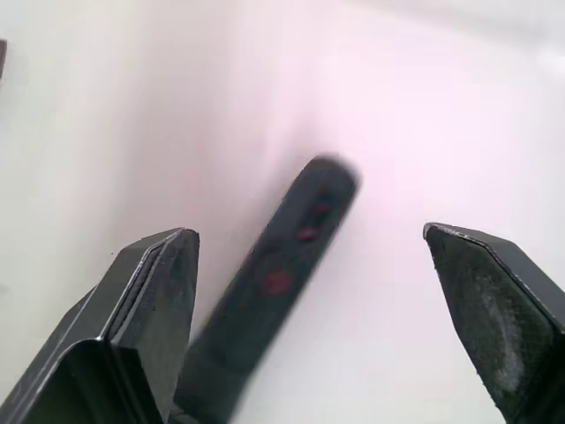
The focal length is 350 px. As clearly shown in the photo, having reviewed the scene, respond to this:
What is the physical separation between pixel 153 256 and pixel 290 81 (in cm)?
16.3

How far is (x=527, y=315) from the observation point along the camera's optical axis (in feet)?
0.20

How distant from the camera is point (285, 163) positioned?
0.20 meters

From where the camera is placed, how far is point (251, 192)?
0.630ft

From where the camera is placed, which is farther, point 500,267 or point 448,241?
point 448,241

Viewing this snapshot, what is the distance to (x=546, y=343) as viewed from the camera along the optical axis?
0.189 feet

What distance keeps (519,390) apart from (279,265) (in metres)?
0.11

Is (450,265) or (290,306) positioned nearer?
(450,265)

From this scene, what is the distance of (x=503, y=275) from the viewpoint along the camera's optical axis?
0.07 m

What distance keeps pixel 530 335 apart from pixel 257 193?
14.7 cm

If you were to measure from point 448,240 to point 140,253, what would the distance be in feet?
0.24

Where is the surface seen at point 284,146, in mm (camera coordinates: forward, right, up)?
(198, 1, 37)

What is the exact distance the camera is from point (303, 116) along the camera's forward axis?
0.20m

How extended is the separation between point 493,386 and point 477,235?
32 millimetres

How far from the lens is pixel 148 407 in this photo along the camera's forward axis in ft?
0.20

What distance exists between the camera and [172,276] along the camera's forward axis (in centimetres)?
7.6

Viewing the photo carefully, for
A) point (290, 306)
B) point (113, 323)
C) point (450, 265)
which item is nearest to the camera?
point (113, 323)

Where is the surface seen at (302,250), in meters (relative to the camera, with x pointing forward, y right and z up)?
(0.161, 0.009, -0.019)

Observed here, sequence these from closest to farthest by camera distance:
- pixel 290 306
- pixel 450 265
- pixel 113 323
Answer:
pixel 113 323 < pixel 450 265 < pixel 290 306

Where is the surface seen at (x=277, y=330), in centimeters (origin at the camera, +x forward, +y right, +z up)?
(15.7, -0.2, -5.4)

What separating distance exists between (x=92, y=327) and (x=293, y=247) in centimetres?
11.1

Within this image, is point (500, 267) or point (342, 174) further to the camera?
point (342, 174)

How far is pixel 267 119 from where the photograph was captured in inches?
7.90
